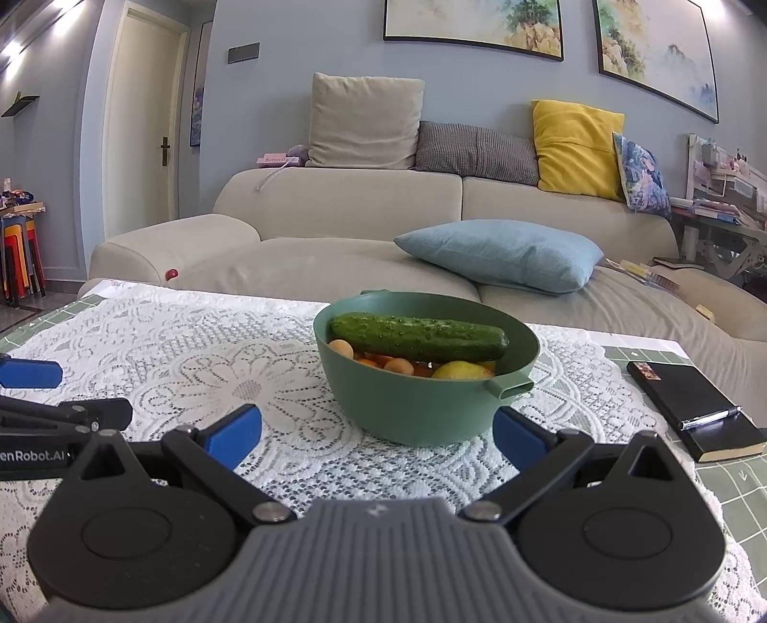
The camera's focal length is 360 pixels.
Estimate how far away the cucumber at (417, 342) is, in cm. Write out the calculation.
Real size ~ 3.7 cm
Endpoints: (416, 360), (420, 318)
Size in the image = sqrt((420 - 416)**2 + (360 - 318)**2) = 42 px
Distance = focal length * real size / size in the image = 360 * 3.7 / 42 = 31.7 cm
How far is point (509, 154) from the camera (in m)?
1.22
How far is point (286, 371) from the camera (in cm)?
38.6
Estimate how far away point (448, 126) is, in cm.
126.8
